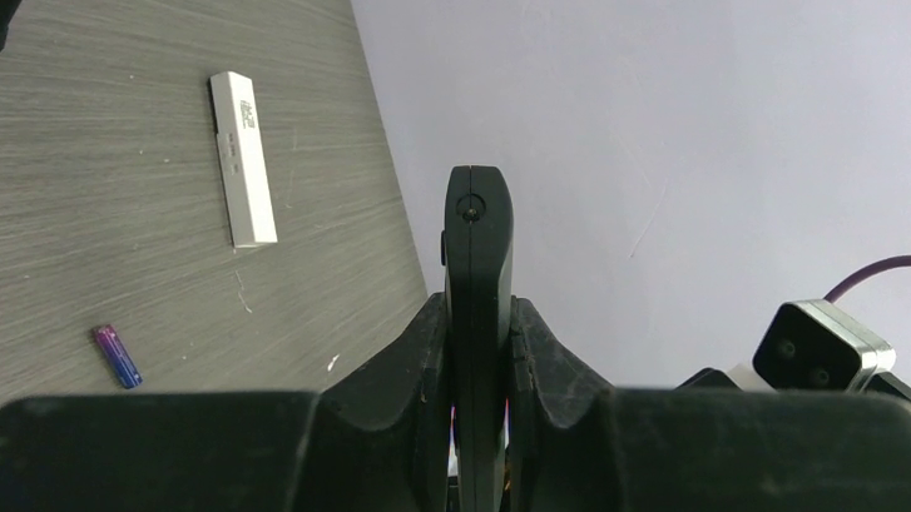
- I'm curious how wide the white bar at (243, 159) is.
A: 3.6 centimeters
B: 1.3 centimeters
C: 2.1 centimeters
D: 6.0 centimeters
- A
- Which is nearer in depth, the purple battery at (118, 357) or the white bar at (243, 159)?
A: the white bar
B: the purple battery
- B
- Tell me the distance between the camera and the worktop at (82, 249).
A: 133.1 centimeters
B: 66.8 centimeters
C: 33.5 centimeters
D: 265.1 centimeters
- C
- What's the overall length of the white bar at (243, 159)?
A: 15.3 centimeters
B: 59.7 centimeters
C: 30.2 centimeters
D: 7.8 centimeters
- A
